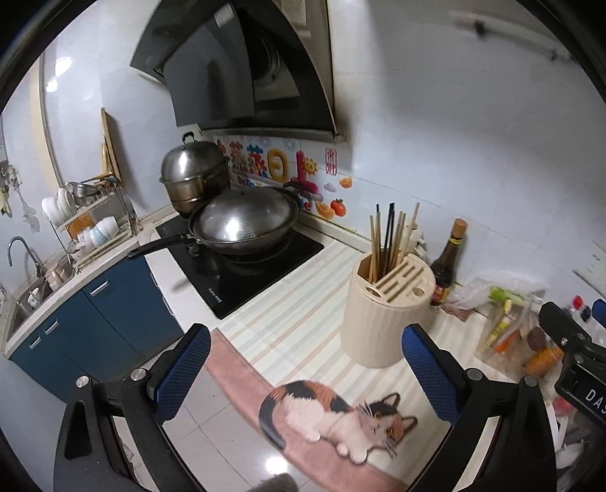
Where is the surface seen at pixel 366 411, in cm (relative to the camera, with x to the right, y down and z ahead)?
(11.8, 29.9, 36.9)

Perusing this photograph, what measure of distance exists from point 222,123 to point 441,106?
78.2cm

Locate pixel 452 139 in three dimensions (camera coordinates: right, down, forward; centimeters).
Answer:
(31.1, -25.0, 37.6)

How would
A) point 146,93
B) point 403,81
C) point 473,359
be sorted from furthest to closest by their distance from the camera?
point 146,93 → point 473,359 → point 403,81

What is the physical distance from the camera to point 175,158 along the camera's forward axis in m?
0.736

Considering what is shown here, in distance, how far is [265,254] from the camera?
64.7 cm

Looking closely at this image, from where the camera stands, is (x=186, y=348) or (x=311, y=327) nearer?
(x=186, y=348)

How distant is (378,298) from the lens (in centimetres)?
33.1

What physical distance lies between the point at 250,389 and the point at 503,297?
59.3 centimetres

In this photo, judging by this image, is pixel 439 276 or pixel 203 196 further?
pixel 203 196

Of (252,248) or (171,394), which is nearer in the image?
(171,394)

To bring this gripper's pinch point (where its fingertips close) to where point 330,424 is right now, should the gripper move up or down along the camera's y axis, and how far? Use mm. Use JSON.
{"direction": "down", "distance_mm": 281}

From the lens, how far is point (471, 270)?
0.494m

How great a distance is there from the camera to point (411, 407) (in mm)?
361

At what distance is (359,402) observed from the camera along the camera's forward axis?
15.26 inches

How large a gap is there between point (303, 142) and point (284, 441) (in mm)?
793

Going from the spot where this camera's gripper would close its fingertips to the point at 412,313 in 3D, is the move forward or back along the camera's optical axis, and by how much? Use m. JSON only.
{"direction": "forward", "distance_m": 0.193}

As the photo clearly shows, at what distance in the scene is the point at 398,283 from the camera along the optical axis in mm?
355

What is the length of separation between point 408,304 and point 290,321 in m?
0.312

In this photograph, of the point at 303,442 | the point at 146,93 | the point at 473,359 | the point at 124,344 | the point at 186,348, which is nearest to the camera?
the point at 186,348

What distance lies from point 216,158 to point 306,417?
904 mm

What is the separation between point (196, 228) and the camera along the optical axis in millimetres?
616

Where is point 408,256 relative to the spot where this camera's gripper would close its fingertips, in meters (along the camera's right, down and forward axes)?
(0.189, -0.035, 0.272)

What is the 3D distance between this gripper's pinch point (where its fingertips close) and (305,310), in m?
0.453

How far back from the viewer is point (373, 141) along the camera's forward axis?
0.520m

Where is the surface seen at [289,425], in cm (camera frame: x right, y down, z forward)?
(-3.2, 31.9, 35.7)

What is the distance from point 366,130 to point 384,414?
0.647 meters
